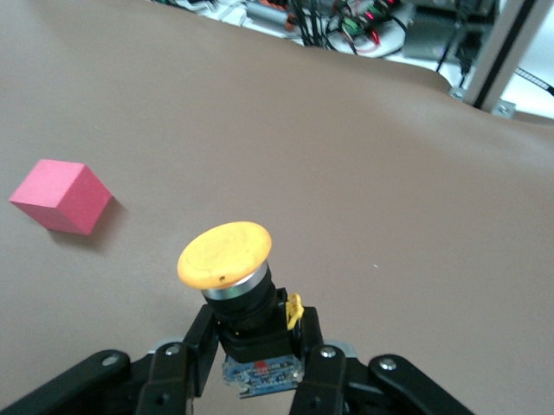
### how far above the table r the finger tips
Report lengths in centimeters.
I'd estimate 14.3 centimetres.

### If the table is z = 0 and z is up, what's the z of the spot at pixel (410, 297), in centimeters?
Its height is 0.0 centimetres.

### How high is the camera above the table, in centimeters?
The camera is at 31.2 centimetres.

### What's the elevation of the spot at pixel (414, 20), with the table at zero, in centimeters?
Its height is 4.3 centimetres.

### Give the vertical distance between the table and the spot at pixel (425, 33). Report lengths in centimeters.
Its height is 2.7 centimetres.

